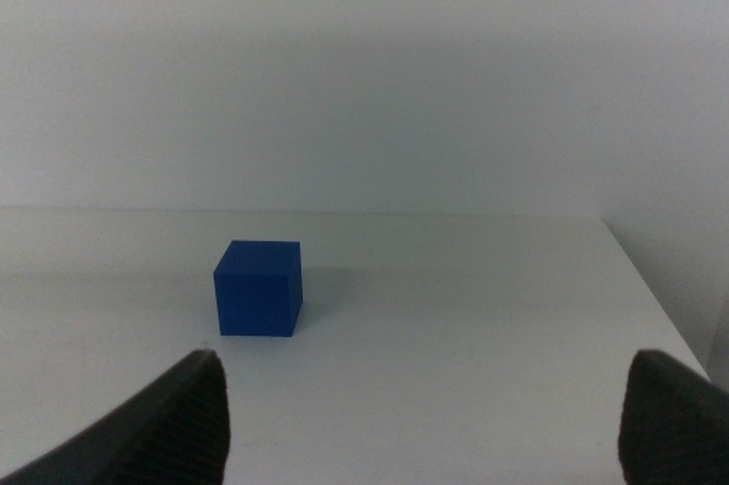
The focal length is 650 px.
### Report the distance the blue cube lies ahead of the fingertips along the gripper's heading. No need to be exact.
30 cm ahead.

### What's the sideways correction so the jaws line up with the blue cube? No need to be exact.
Just about 10 cm to the left.

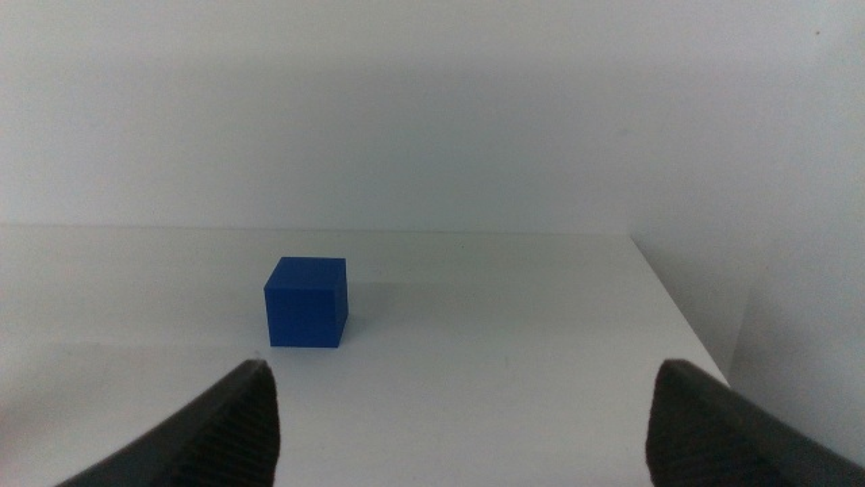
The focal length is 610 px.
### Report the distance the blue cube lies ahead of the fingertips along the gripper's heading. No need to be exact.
30 cm ahead.

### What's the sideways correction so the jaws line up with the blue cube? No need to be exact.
Just about 10 cm to the left.

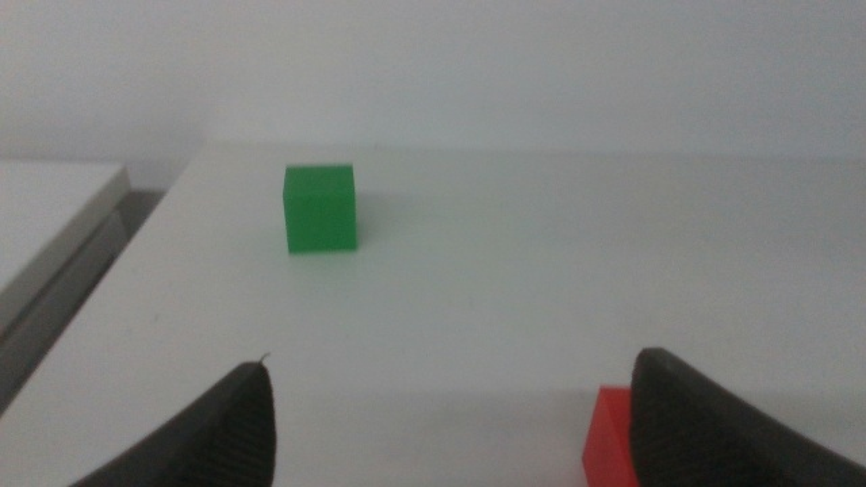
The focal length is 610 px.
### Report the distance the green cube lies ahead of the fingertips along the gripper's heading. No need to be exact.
33 cm ahead.

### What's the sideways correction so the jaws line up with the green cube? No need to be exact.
Just about 9 cm to the left.

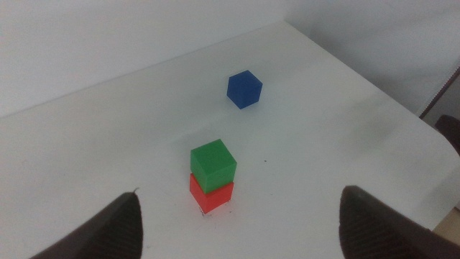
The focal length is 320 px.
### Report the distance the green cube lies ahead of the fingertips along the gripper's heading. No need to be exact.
30 cm ahead.

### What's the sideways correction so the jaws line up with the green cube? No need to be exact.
Just about 3 cm to the left.

